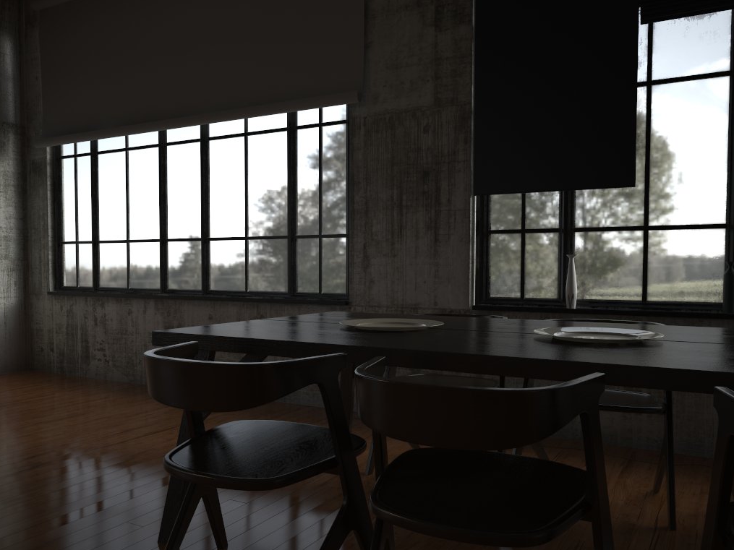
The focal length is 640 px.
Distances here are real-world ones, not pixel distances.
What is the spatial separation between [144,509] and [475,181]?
3408 mm

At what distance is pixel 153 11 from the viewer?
6.84 metres

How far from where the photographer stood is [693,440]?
14.5ft

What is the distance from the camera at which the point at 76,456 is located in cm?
436

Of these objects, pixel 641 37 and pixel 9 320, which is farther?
pixel 9 320

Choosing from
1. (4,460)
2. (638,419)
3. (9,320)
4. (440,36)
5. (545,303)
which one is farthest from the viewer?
(9,320)

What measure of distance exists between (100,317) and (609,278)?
18.3 feet

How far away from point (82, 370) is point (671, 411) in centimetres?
654

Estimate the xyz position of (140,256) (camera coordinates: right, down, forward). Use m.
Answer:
(-2.54, -0.21, 7.21)

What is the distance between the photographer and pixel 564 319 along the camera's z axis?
3974 mm

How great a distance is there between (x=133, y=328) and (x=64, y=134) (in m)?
2.47

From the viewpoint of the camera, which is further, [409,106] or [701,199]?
[409,106]

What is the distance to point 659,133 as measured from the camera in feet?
15.2

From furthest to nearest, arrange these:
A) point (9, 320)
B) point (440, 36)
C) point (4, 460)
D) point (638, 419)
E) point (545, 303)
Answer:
point (9, 320) > point (440, 36) > point (545, 303) > point (638, 419) > point (4, 460)

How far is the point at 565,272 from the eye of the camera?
4908 millimetres

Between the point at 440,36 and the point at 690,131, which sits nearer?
the point at 690,131

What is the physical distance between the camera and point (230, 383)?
2.09 metres

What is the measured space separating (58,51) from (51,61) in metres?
0.17

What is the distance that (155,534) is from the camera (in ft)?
10.1

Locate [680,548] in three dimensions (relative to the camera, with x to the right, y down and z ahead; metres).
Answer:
(1.46, 1.27, 2.95)

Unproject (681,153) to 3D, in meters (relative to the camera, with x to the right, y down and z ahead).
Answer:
(2.22, -0.86, 4.55)

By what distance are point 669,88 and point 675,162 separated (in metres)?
0.53

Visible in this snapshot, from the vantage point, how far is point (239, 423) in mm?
2849
